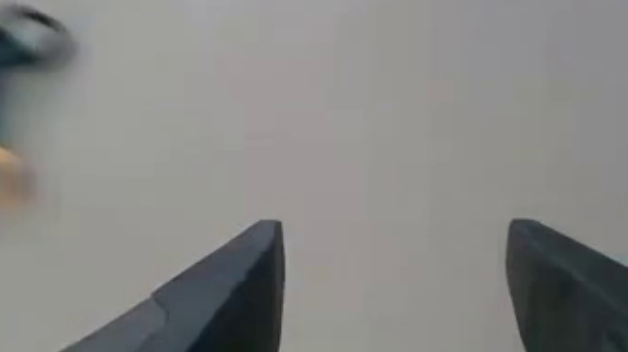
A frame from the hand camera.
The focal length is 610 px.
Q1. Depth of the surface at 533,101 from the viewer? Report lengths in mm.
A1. Estimated at 343 millimetres.

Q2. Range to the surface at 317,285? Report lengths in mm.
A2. Somewhere near 317 millimetres.

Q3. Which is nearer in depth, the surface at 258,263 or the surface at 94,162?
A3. Looks like the surface at 258,263.

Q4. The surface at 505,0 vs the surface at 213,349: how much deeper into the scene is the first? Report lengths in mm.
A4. 319 millimetres farther.

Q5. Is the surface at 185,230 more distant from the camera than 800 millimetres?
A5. No

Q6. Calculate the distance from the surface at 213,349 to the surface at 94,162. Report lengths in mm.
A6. Roughly 352 millimetres.

